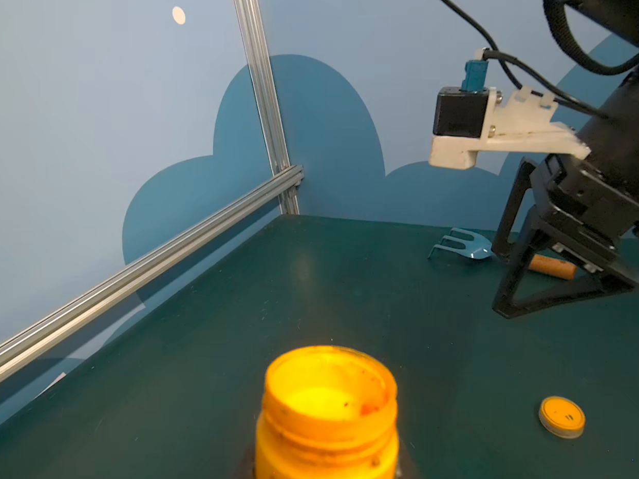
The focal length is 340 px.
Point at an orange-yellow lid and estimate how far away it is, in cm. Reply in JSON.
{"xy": [563, 418], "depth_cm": 30.6}
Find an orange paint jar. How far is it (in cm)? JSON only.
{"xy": [326, 424], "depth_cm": 6.1}
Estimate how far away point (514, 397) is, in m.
0.34
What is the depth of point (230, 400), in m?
0.39
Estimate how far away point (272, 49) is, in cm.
69.6
